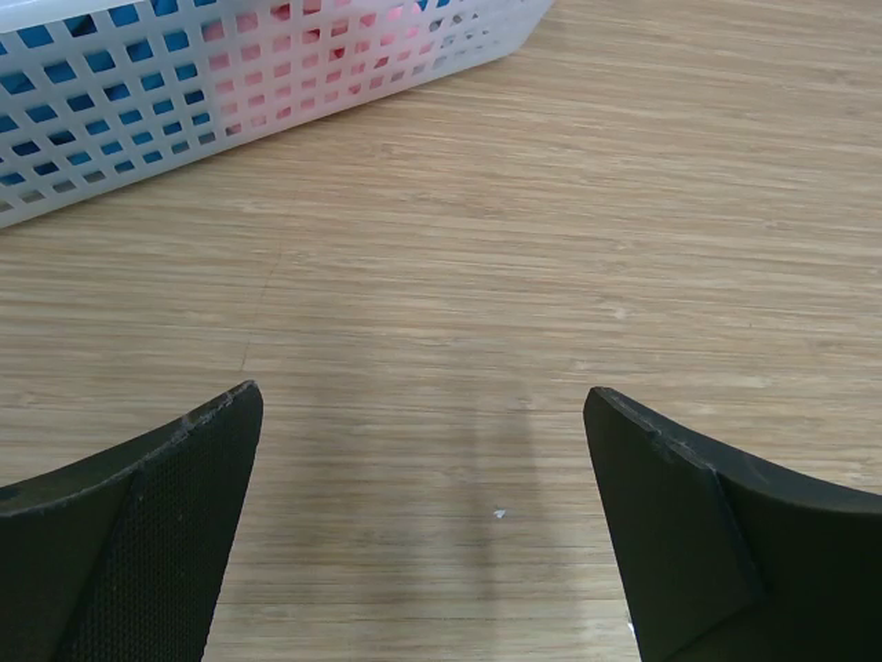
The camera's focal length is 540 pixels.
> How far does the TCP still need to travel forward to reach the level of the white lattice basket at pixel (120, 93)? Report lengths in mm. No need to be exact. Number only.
86
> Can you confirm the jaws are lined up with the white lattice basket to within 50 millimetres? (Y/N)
N
